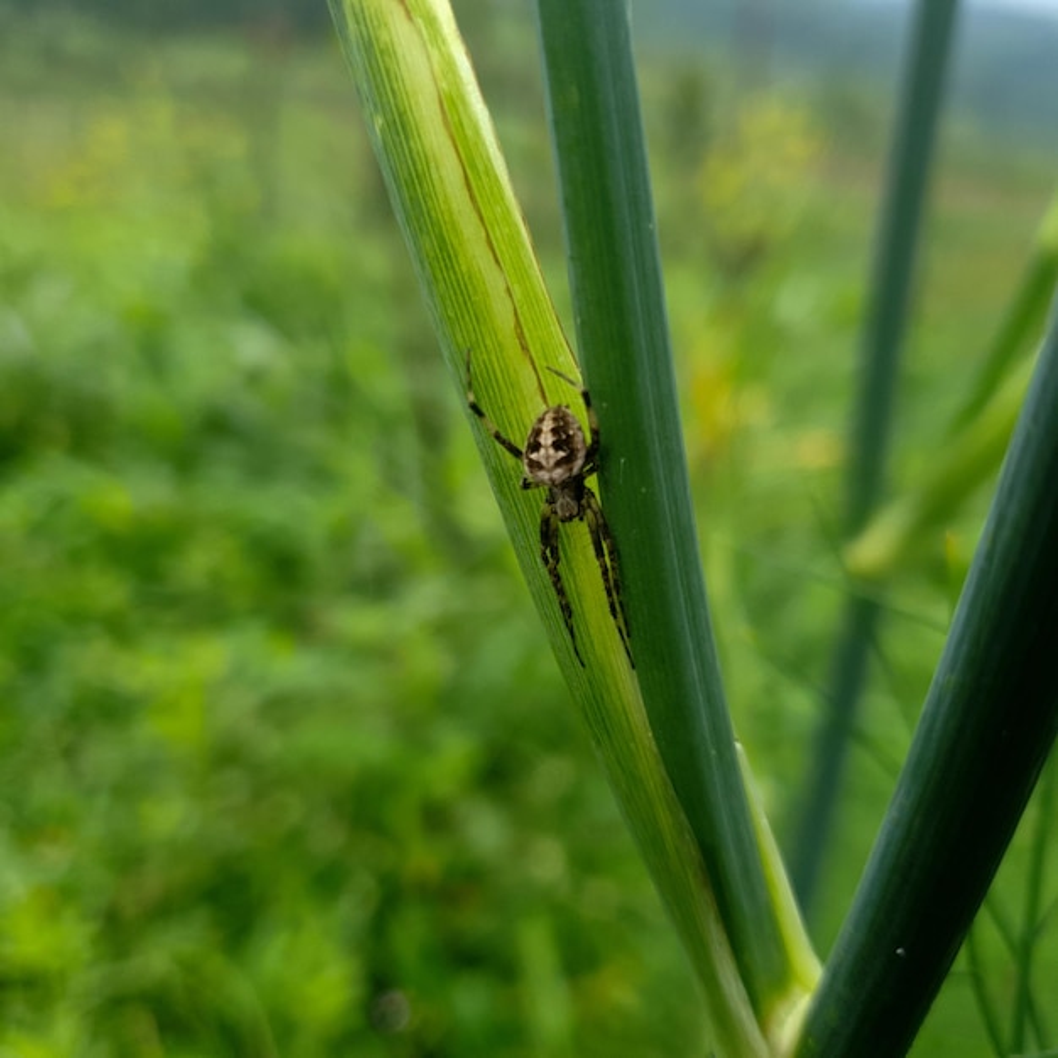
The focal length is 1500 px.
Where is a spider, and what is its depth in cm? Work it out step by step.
Position in the image: (565, 496)
Opposite edges: (467, 354), (632, 665)
Apparent span = sqrt((632 - 467)**2 + (665 - 354)**2) = 352 px
Actual span ~ 2.6 cm
Depth = focal length * actual span / apparent span = 1500 * 2.6 / 352 = 11.1 cm
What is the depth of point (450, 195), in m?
0.102
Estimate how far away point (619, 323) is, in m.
0.094
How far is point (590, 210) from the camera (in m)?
0.093
